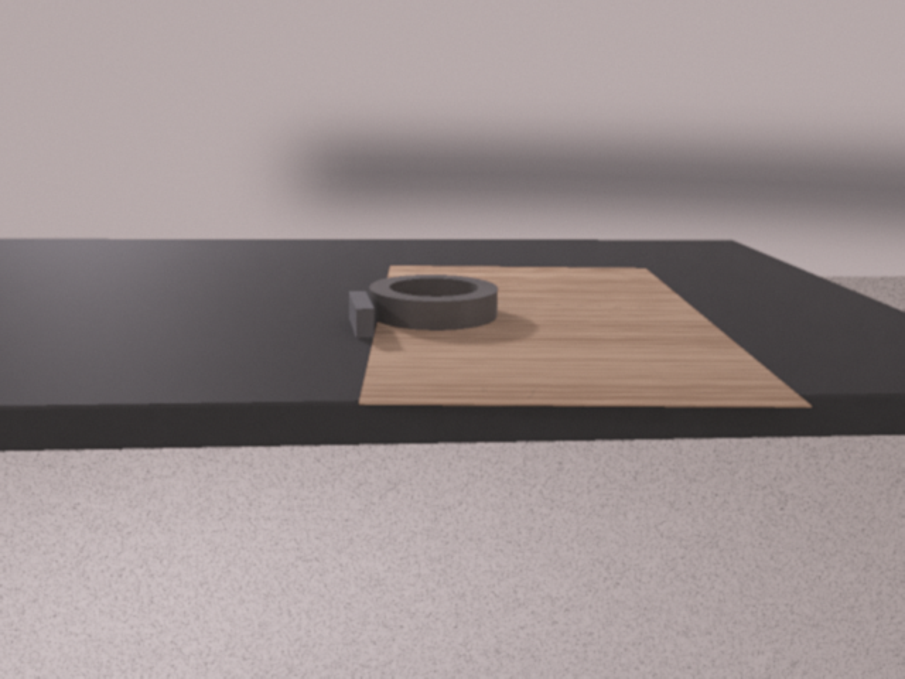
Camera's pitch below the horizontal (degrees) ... 15
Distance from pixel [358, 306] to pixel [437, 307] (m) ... 0.063
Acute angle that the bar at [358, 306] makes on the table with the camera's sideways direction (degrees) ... 79
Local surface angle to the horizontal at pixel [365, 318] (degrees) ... 90
